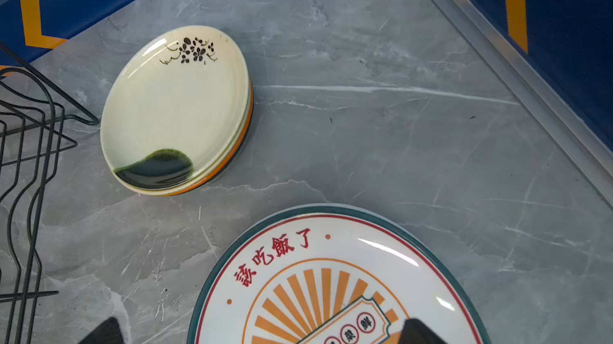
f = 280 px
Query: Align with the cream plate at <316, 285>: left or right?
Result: Right
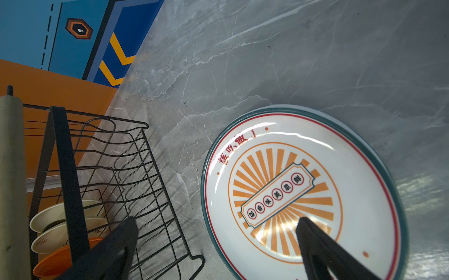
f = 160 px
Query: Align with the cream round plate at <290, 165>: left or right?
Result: Right
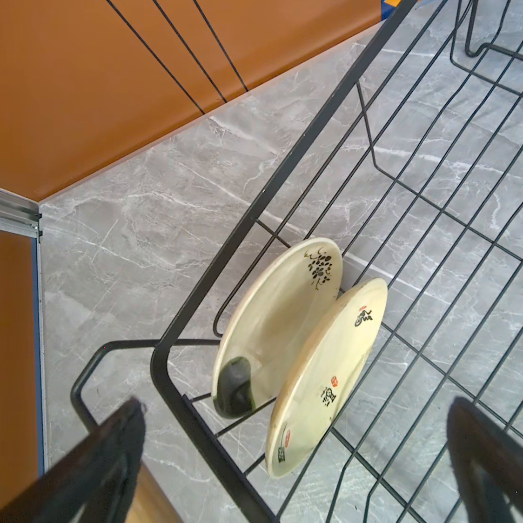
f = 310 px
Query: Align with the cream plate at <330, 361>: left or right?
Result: Right
